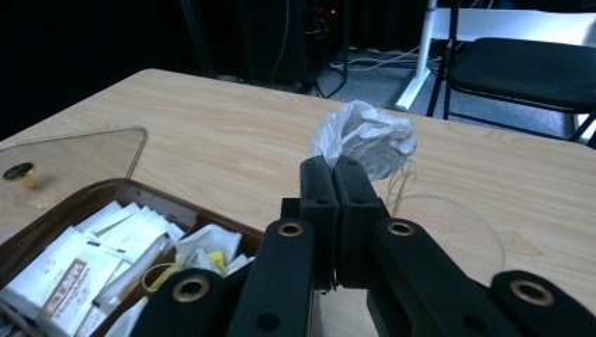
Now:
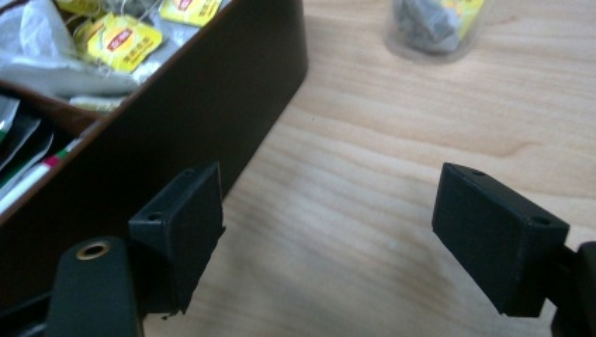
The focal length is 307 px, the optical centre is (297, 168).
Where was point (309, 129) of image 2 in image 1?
out of view
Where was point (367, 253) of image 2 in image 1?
out of view
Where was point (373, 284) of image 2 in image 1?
out of view
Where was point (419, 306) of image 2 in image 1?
out of view
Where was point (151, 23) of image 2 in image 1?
hidden
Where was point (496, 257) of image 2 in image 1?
on the gripper
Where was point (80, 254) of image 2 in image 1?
on the gripper
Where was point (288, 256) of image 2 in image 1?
out of view
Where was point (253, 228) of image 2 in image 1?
out of view
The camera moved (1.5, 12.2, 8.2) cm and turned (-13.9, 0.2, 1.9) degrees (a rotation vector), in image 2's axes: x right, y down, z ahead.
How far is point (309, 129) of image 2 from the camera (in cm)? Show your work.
Same point in image 1: out of view, so can't triangulate
Depth by eye: about 14.7 cm
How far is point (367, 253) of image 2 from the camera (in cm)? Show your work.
Same point in image 1: out of view, so can't triangulate
Depth by eye: about 11.0 cm
